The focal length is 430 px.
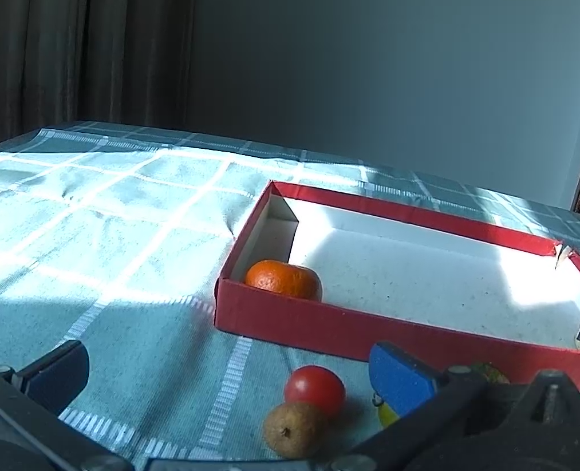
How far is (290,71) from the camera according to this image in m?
1.208

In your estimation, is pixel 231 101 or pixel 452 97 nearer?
pixel 452 97

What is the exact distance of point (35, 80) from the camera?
0.748 m

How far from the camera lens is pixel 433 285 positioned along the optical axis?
325mm

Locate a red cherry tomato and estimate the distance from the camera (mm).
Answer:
(314,388), 181 mm

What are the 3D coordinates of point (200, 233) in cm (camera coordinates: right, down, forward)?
(-7.2, -0.2, 34.0)

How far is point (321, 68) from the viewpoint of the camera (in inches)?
46.34

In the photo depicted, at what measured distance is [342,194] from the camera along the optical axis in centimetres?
39.1

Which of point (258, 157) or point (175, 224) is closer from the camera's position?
point (175, 224)

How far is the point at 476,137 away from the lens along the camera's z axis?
109.8 centimetres

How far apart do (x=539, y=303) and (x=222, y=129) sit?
116.3 centimetres

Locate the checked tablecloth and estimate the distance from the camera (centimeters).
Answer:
[24,244], 27.2 centimeters

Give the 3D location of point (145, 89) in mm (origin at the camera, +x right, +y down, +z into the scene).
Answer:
(-417, -435, 1159)

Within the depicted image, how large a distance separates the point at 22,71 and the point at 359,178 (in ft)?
2.396

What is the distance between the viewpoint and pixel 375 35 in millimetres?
1096

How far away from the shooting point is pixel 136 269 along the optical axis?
10.84 inches

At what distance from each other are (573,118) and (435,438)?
4.067ft

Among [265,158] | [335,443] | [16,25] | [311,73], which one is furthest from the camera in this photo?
[311,73]

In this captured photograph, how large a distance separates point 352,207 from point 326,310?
19.0 centimetres

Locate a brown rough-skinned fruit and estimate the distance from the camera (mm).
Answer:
(292, 430), 156 mm
